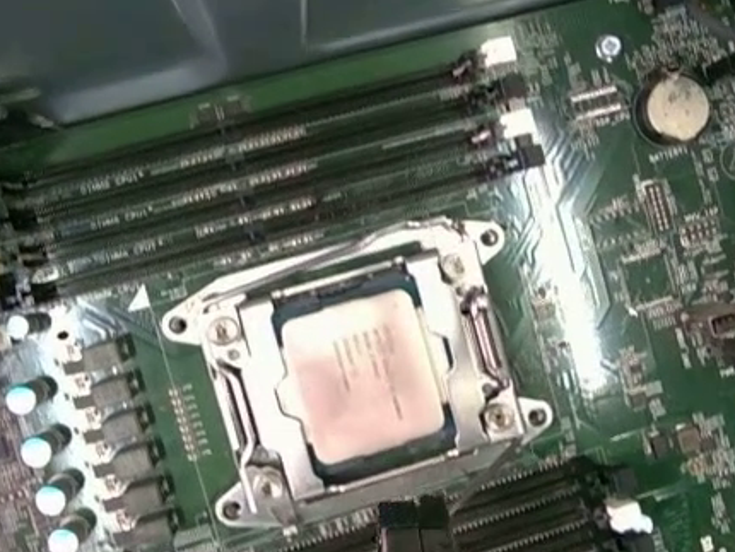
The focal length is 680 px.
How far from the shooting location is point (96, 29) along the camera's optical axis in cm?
14.4

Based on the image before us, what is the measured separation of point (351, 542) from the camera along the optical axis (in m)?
0.199

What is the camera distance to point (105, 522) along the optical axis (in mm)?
194

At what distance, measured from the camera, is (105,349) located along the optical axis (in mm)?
186

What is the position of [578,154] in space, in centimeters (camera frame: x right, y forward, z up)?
(6.4, 20.5, 3.7)

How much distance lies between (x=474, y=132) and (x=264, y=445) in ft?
0.354

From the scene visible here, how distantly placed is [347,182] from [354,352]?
0.049 m

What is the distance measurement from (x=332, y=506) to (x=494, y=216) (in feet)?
0.321

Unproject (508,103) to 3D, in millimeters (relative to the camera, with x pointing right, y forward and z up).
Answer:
(39, 189, 48)

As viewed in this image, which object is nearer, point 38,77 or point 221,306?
point 38,77

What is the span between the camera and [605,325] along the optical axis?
0.207 meters

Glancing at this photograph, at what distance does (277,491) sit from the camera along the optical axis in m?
0.192

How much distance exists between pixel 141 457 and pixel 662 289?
0.529ft

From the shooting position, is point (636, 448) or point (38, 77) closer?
point (38, 77)

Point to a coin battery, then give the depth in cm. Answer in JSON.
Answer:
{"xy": [672, 108], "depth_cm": 20.2}

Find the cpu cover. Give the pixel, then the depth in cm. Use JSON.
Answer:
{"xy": [481, 342], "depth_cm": 19.7}

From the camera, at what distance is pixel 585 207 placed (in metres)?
0.206

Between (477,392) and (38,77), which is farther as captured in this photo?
(477,392)

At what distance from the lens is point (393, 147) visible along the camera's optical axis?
0.198 meters
